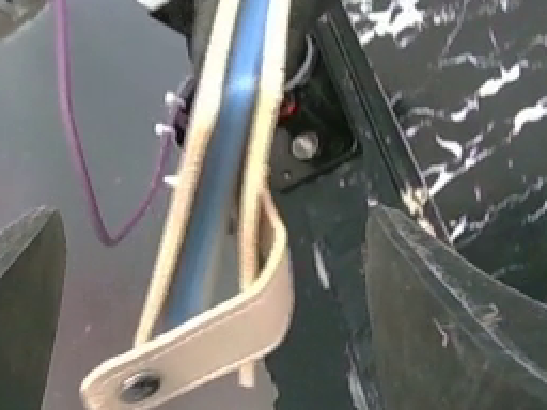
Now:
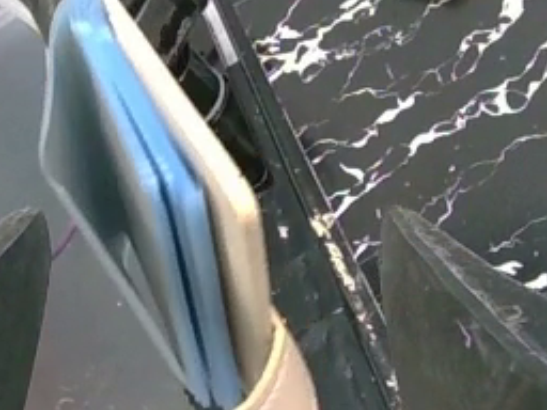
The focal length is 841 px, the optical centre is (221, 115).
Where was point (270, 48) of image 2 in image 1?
[361, 6]
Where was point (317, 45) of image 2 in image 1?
[413, 6]
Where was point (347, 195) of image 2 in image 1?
[443, 171]
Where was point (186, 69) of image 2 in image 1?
hidden
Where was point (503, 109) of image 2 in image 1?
out of view
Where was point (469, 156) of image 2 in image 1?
out of view
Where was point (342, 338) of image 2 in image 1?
hidden
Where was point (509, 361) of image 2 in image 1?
on the gripper
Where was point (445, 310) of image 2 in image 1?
on the gripper
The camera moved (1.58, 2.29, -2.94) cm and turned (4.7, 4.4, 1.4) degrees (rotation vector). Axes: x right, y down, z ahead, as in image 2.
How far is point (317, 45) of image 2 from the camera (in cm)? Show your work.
Same point in image 1: (413, 6)
Lens distortion: small
Without the rotation = (413, 6) rotated by (-4.7, -4.4, -1.4) degrees = (343, 73)
Parallax in y = 73 - 45 = 28 px
Pixels from centre = 73 - 115 = -42 px
Depth = (focal length * move down - pixels from centre * move ahead) / parallax = (841 * 2.29 - (-42) * (-2.94)) / 28 = (1925.89 - 123.48) / 28 = 1802.41 / 28 = 64.4 cm
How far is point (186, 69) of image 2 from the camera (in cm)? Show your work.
Same point in image 1: hidden, so can't triangulate
Estimated depth: about 60.9 cm
